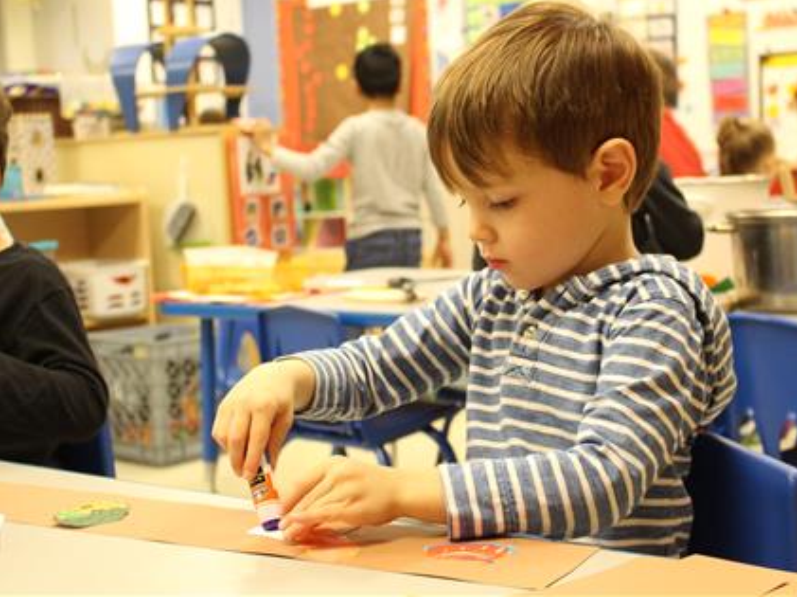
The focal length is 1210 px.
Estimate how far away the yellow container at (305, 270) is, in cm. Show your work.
Edges: (275, 275), (345, 260)
Physical size ≈ 17.9 cm
Apparent size = sqrt((345 - 275)^2 + (275 - 260)^2) = 72 px
Depth = focal length * physical size / apparent size = 1210 * 17.9 / 72 = 300.8 cm
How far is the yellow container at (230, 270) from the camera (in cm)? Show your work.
Edges: (182, 270), (275, 270)
Physical size ≈ 22.6 cm
Apparent size = 275 - 182 = 93 px
Depth = focal length * physical size / apparent size = 1210 * 22.6 / 93 = 294.0 cm
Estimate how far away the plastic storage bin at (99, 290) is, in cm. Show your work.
Edges: (60, 267), (148, 267)
Physical size ≈ 28.0 cm
Apparent size = 148 - 60 = 88 px
Depth = focal length * physical size / apparent size = 1210 * 28.0 / 88 = 385.0 cm
